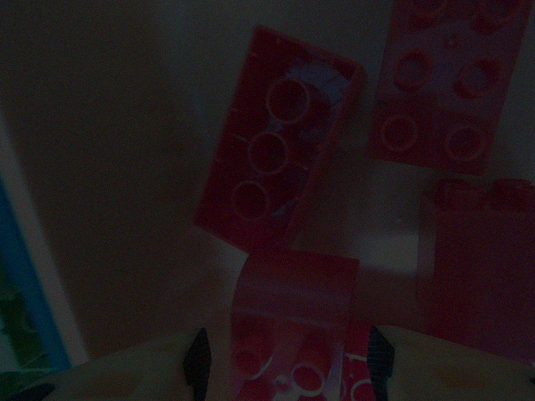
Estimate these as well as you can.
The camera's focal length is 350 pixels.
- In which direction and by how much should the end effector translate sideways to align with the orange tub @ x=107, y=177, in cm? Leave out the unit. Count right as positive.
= -5.3
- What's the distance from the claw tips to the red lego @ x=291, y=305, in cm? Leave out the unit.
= 1.1
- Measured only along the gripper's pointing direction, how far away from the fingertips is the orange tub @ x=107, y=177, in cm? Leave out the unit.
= 2.6
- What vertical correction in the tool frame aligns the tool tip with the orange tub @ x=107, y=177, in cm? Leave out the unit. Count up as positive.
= 3.9
